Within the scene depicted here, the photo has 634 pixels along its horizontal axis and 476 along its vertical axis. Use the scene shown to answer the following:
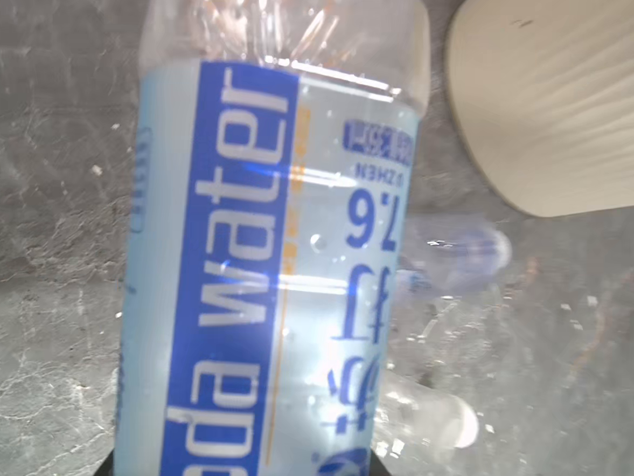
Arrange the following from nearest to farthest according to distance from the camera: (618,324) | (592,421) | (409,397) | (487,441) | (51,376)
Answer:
(51,376)
(409,397)
(487,441)
(592,421)
(618,324)

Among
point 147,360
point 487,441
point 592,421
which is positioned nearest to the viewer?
point 147,360

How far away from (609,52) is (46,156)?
337 mm

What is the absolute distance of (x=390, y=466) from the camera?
0.853 ft

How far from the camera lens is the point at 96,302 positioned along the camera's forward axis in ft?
0.557

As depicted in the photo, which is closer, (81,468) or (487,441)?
(81,468)

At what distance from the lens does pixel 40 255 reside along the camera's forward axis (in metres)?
0.158

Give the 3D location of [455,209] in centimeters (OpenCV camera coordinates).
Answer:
(11.1, -2.2, 33.8)

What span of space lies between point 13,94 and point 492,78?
335 mm

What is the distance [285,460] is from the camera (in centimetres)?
6.0

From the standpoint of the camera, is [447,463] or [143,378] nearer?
[143,378]

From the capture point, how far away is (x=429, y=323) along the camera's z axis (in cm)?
30.1

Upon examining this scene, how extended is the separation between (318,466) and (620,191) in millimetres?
354

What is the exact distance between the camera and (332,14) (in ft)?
0.209

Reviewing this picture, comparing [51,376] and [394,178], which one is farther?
[51,376]

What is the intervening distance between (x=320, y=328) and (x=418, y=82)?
0.046 metres

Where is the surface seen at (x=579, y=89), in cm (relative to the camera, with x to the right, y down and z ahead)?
(16.8, -9.0, 28.5)

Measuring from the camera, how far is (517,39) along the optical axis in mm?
306

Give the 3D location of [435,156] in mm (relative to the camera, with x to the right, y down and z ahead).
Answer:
(94, -64, 334)

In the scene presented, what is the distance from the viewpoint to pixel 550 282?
397mm

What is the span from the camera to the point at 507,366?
1.127 ft

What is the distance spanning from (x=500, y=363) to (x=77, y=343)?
0.326 m

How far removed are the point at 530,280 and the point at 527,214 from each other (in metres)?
0.059
